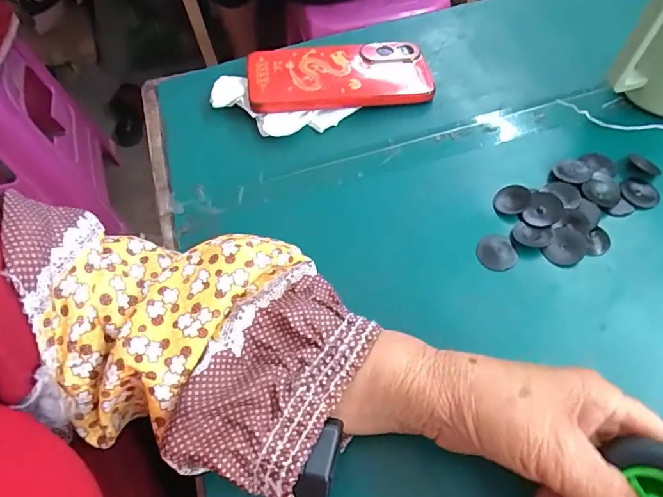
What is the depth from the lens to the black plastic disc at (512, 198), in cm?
34.1
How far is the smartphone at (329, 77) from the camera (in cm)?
40.3
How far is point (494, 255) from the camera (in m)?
0.32
